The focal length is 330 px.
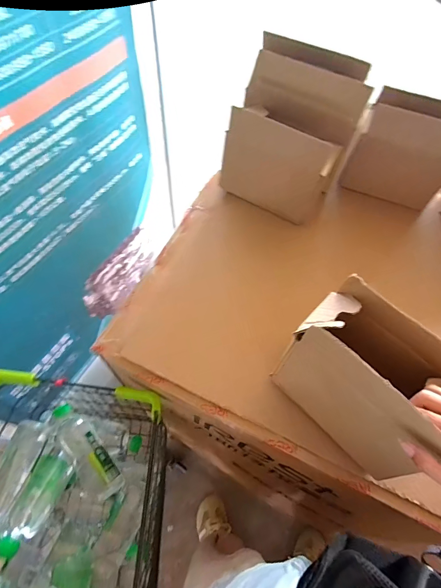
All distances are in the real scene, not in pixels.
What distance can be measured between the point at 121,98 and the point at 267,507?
1.254 metres

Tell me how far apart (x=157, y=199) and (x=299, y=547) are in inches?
46.78

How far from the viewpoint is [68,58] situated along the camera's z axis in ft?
1.936

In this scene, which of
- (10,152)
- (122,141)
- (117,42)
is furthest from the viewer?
(122,141)

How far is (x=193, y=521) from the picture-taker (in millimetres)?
1042

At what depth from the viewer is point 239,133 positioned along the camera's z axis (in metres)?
0.594

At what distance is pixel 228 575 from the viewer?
1.381 feet

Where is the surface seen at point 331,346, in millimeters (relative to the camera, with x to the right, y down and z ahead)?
(122, 58, 360)

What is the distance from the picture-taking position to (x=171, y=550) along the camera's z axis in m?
0.989

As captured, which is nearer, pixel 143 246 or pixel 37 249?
pixel 37 249

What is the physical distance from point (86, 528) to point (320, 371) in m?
0.598

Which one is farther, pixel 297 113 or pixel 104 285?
pixel 104 285

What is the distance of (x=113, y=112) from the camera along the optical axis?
29.15 inches

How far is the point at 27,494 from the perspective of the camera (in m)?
0.612

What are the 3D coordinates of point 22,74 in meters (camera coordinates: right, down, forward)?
(-0.321, -0.357, 0.534)

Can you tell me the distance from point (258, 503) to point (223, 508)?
0.120 metres

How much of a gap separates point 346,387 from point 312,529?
878mm

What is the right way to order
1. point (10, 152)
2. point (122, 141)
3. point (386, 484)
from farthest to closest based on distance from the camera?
point (122, 141)
point (10, 152)
point (386, 484)

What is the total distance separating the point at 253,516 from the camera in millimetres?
1076

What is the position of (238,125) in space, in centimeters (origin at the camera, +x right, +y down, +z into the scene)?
(3.2, -30.0, 58.3)

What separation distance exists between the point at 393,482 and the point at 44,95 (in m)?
0.847

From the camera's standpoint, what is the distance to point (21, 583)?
0.617 meters

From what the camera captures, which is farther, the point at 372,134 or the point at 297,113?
the point at 372,134
